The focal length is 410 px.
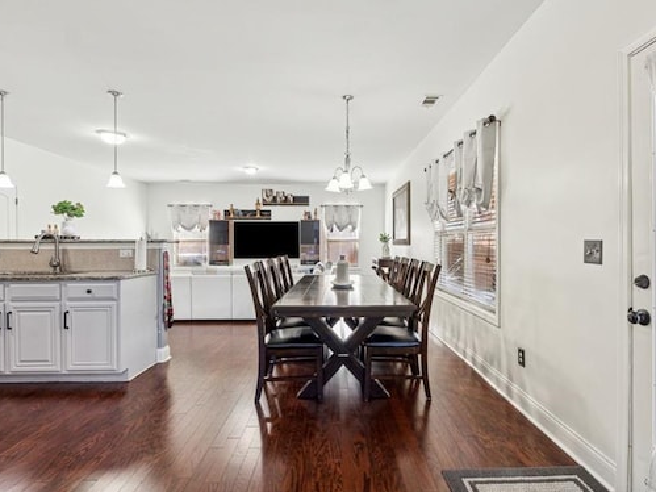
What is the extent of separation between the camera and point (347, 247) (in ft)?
28.3

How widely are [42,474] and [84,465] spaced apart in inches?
7.0

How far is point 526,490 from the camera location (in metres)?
1.84

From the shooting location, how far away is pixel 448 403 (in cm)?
290

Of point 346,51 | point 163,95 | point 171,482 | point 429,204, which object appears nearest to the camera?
point 171,482

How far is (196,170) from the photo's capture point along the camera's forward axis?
738 cm

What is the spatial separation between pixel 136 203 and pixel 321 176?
366cm

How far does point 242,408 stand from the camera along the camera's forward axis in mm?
2915

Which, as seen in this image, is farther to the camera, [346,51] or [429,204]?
[429,204]

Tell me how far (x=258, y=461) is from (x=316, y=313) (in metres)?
0.87

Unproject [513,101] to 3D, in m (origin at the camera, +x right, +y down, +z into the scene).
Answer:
(1.30, -1.01, 2.83)

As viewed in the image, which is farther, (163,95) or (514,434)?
(163,95)

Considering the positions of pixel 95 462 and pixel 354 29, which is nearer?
pixel 95 462

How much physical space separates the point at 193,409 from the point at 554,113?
3.00 meters

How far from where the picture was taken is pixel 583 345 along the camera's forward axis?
204 cm

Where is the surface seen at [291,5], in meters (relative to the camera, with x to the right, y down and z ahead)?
(-0.21, -1.40, 2.45)

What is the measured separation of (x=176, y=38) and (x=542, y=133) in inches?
96.9

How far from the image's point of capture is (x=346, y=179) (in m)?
3.84

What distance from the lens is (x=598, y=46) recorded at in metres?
1.93

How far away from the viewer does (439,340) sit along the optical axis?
15.9 ft

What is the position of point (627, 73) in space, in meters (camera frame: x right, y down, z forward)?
(1.29, -0.74, 1.70)

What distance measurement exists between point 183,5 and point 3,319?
290cm

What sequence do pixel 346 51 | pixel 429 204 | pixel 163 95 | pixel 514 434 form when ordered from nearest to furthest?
pixel 514 434
pixel 346 51
pixel 163 95
pixel 429 204
